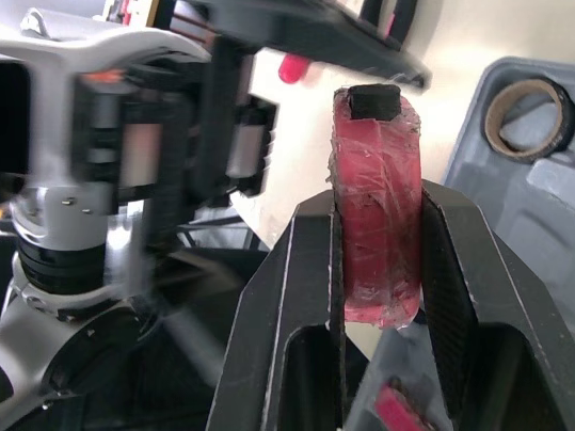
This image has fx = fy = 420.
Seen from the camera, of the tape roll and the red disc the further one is the tape roll.
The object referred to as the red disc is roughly fifty-one millimetres long.
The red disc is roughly seventeen millimetres across.
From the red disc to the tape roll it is one hundred fifty-one millimetres.
